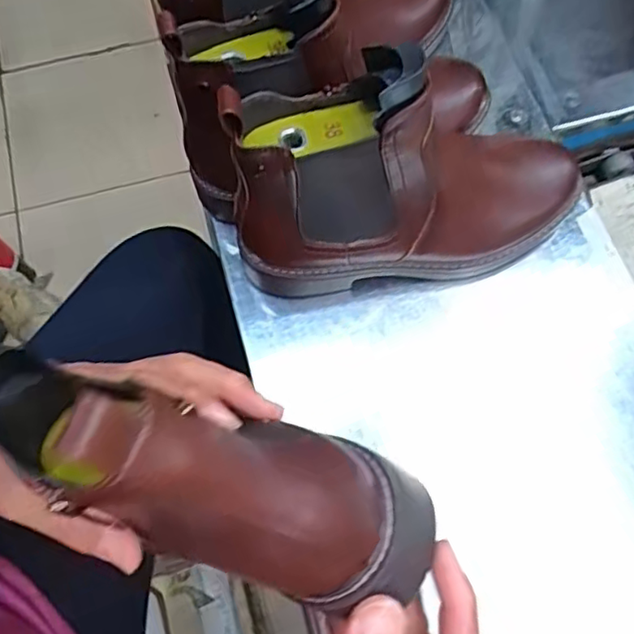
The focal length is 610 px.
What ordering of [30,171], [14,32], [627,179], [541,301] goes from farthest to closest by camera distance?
[30,171] > [14,32] > [627,179] > [541,301]

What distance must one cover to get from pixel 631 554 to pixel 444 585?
0.217 m

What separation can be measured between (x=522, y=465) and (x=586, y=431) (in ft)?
0.167

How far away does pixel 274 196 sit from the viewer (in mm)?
383

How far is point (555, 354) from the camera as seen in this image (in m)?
0.449

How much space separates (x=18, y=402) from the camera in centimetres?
24.0

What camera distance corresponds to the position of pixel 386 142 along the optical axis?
35.4 cm

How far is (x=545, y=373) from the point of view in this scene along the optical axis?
44.5 cm

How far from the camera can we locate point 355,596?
24.5cm

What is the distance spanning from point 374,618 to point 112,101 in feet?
5.205

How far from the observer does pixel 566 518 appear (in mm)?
422

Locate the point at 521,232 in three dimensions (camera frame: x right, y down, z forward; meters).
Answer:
(0.154, -0.064, 0.460)

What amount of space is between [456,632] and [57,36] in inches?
63.14

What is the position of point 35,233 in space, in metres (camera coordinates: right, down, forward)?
(-0.646, -0.192, 1.398)

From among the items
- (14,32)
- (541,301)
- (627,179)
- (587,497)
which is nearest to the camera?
(587,497)

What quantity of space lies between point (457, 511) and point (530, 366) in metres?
0.118

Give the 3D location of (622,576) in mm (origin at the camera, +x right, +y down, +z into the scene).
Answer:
(201, 171, 403)

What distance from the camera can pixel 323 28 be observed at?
375 mm

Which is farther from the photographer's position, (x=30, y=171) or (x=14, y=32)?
(x=30, y=171)

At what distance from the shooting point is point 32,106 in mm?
1559

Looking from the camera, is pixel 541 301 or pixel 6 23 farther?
pixel 6 23

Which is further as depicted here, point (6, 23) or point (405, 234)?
point (6, 23)
